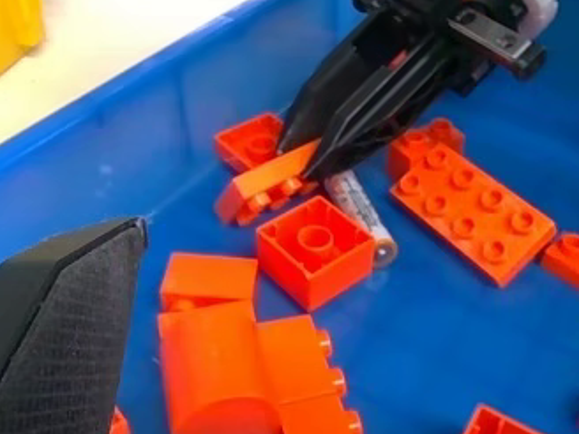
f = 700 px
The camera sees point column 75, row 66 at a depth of 14.7 inches.
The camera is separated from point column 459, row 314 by 9.3 inches.
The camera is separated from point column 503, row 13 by 9.8 inches.
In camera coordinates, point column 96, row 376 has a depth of 3.3 inches.
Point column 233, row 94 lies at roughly 11.5 inches from the camera.
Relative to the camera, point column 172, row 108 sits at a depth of 10.4 inches.
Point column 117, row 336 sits 3.6 inches from the camera.
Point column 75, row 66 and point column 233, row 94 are 4.9 inches apart.
